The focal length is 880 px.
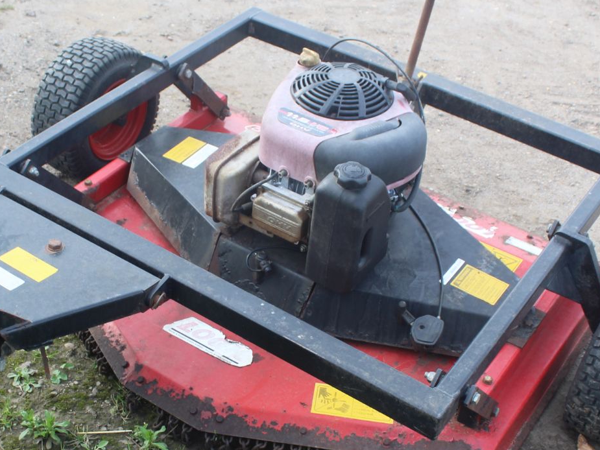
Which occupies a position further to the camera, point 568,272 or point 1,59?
point 1,59

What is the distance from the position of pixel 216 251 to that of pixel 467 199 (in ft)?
5.36

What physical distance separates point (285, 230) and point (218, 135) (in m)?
0.84

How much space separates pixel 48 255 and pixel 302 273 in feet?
2.81

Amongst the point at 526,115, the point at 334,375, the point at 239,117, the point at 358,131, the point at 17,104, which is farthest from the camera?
the point at 17,104

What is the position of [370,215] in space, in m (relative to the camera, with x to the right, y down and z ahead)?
(0.18, -0.02, 2.33)

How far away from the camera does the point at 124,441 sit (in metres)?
2.69

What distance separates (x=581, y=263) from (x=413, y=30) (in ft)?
9.72

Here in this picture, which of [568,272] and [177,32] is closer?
[568,272]

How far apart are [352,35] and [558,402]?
2.82 m

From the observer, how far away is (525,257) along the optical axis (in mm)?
3109

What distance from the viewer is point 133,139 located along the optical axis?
365 centimetres

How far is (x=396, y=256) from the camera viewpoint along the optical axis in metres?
2.79

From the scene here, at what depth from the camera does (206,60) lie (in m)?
3.22

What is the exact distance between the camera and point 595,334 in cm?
269

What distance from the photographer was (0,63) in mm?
4573

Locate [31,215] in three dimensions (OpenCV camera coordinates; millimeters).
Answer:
(-707, -25, 2274)

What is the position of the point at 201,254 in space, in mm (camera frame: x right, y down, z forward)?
(-324, 97, 2857)

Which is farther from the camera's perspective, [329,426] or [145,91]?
[145,91]

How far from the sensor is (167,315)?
2.84 metres

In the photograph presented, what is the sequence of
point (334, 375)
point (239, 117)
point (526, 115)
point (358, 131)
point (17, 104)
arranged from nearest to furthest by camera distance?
1. point (334, 375)
2. point (358, 131)
3. point (526, 115)
4. point (239, 117)
5. point (17, 104)

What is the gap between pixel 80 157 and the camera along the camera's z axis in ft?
11.1

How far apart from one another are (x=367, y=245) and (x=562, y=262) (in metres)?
0.55
